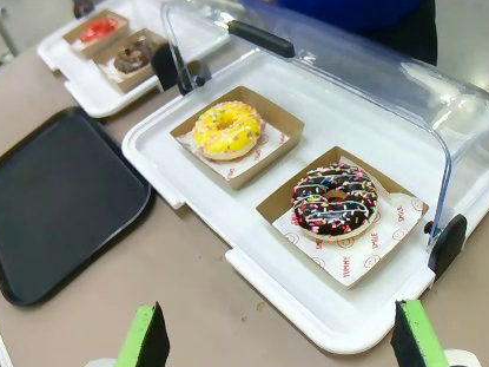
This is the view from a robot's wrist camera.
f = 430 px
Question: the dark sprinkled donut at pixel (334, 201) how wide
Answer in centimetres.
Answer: I'd say 9.1 cm.

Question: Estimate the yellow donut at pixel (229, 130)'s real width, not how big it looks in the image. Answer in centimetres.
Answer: The yellow donut at pixel (229, 130): about 8.7 cm.

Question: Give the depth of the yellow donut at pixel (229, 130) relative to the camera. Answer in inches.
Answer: It's 21.5 in away.

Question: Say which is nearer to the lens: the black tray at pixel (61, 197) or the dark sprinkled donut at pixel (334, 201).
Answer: The dark sprinkled donut is nearer the lens.

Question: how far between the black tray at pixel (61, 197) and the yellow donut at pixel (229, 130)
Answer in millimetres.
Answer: 277 mm or so.

